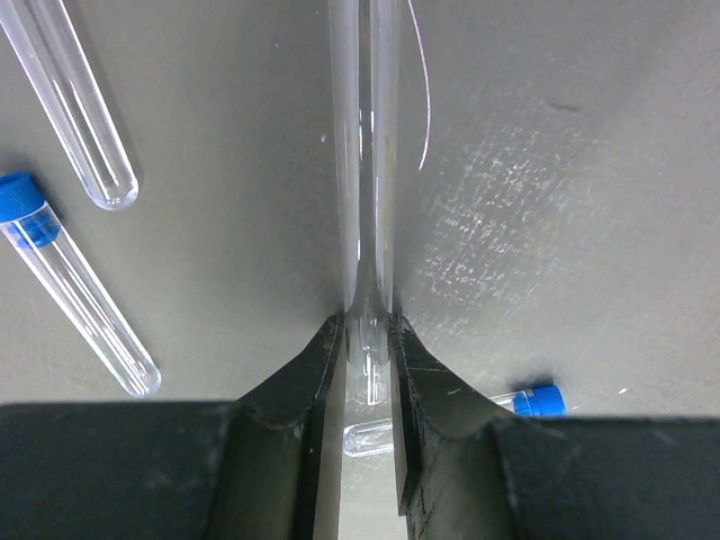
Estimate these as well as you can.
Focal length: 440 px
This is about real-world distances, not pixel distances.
[request] Checking: how far is point (249, 324) from point (15, 177)?
[reply] 7.7 centimeters.
[request] Looking at this photo, is point (457, 122) or point (469, 333) farther from where the picture was taken?
[reply] Point (469, 333).
[request] Point (451, 150) and point (30, 353): which is further from the camera?
[reply] Point (30, 353).
[request] What's the camera depth reading for point (15, 177)?
[reply] 11.5 centimeters.
[request] For this image, determine the depth of point (648, 348).
[reply] 15.6 centimeters.
[request] Quick one: depth of point (249, 324)?
[reply] 15.0 centimeters.
